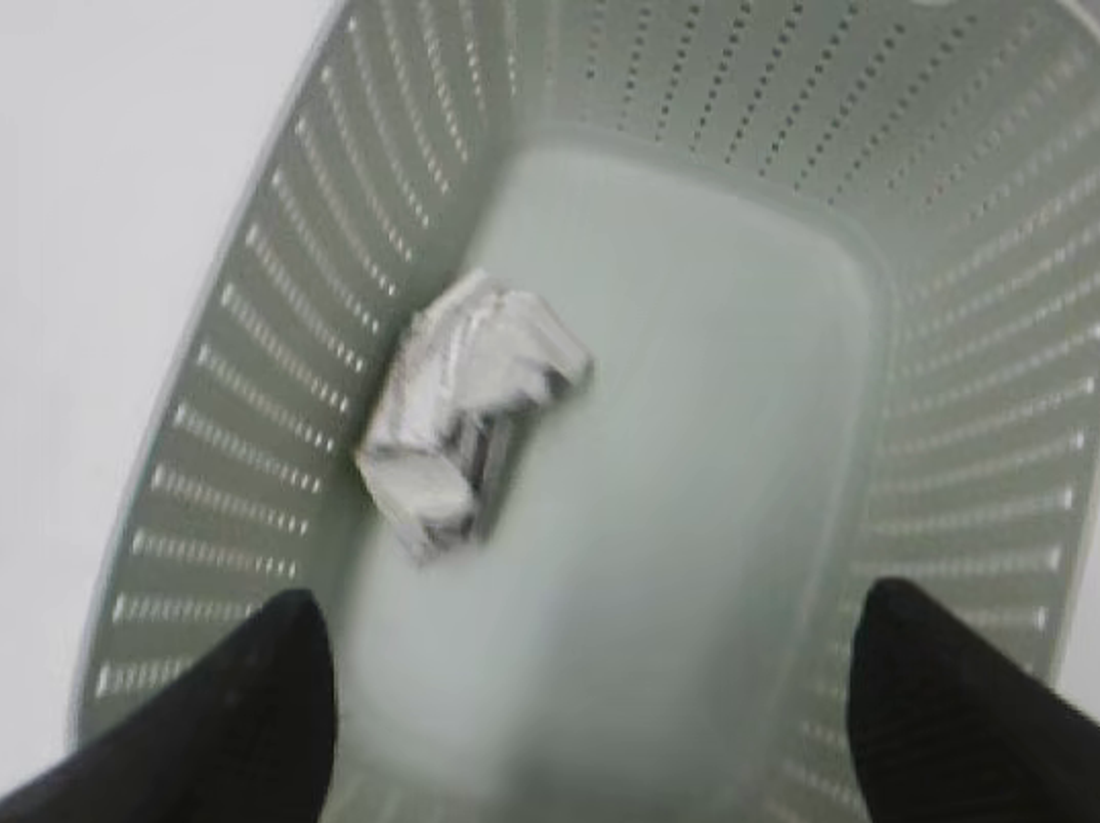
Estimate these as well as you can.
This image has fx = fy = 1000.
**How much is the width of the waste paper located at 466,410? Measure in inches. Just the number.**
1.4

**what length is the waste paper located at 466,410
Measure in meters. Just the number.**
0.066

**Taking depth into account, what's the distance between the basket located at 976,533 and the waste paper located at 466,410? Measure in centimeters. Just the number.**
12.0

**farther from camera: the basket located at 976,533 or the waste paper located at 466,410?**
waste paper

